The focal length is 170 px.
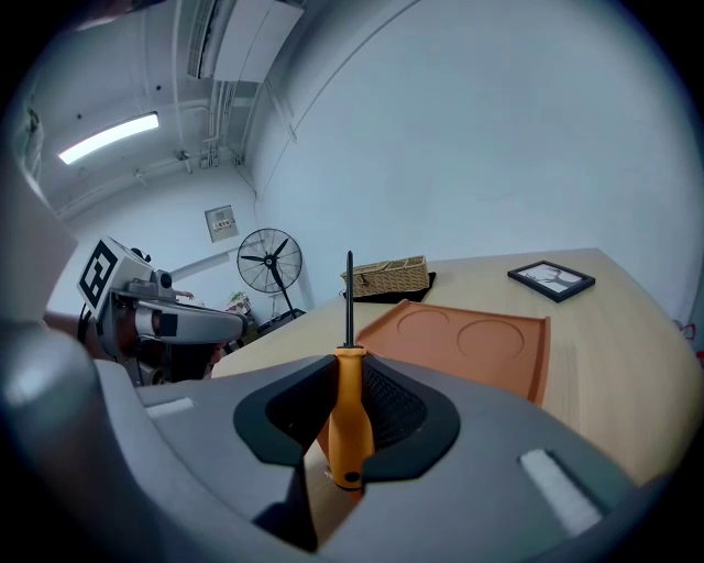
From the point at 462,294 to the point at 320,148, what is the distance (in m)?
1.346

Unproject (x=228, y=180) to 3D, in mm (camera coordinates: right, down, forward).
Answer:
(-2226, -1663, 2275)

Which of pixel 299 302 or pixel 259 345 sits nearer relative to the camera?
pixel 259 345

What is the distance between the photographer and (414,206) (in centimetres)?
78.2

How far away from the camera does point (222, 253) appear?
231.3 centimetres

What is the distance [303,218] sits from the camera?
5.342 feet

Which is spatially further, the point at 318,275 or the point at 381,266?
the point at 318,275

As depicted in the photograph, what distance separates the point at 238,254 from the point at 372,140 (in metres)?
1.840

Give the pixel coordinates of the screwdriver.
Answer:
(350, 429)

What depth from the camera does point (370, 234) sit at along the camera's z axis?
1078 millimetres

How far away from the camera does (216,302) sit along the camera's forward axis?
223.8 centimetres

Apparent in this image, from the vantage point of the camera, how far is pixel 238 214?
2.451 meters

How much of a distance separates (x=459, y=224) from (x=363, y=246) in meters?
0.651

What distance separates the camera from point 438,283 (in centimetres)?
53.7

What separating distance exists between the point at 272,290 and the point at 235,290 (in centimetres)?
106.7

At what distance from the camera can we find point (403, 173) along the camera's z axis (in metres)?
0.748

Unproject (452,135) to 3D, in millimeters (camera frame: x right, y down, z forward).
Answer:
(412, -581, 507)

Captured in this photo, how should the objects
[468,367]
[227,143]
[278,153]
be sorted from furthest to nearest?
[227,143] > [278,153] > [468,367]
